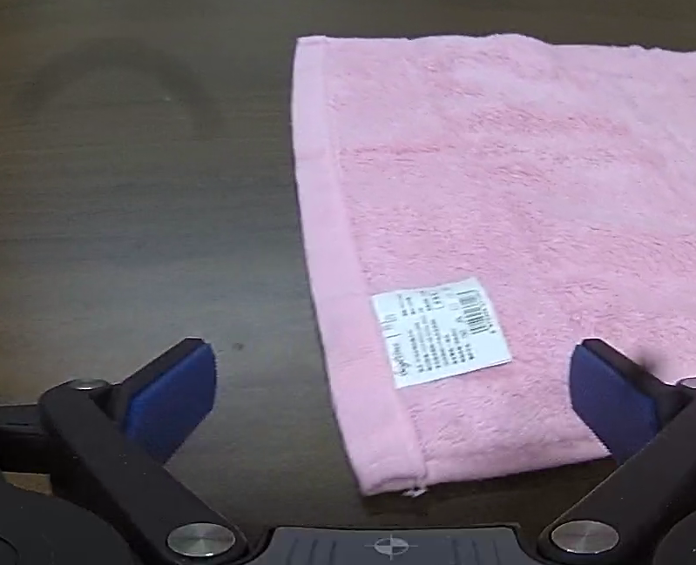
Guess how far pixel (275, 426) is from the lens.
Maybe 7.2 in.

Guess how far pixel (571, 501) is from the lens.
Maybe 6.4 in.

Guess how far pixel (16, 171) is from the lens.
Maybe 11.0 in.

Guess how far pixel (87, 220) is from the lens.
Maybe 10.0 in.

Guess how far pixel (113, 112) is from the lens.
Maybe 12.8 in.

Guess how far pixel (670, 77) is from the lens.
Maybe 15.0 in.

